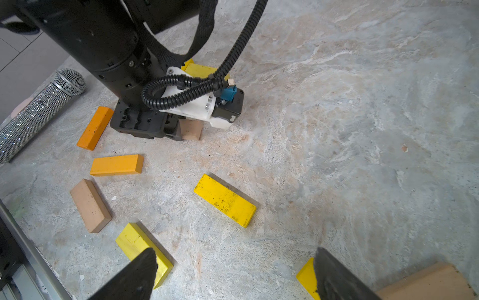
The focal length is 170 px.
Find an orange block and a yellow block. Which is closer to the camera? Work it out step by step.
Orange block: at (90, 136), depth: about 33.2 cm
Yellow block: at (225, 200), depth: about 23.8 cm
Depths: 23.8 < 33.2
Closer: yellow block
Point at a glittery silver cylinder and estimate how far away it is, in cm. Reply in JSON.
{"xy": [42, 106], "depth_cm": 36.1}
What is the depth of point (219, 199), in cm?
24.0
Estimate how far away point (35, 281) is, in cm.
26.0
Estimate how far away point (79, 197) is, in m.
0.288
